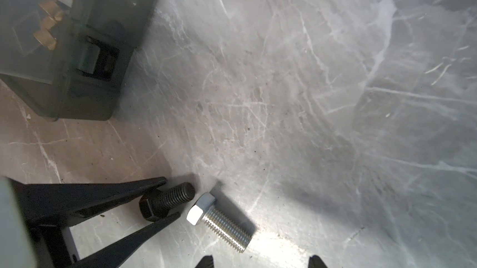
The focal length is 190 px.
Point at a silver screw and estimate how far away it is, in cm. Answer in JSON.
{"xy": [204, 210], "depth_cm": 13.6}
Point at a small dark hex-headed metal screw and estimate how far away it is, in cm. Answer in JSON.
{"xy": [158, 202], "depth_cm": 15.2}
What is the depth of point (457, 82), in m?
0.11
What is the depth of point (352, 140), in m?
0.13
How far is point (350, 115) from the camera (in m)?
0.12
